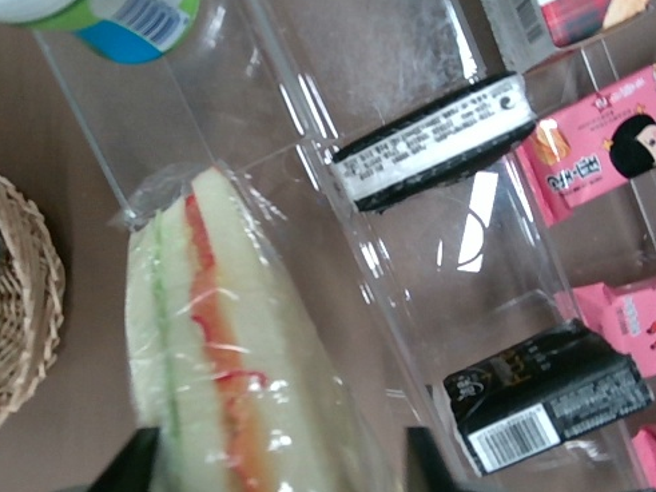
Point to the sandwich.
=> 243,411
What is the distance between the camera and the spot at pixel 26,146? Don't use digits.
=> Thirty-five centimetres
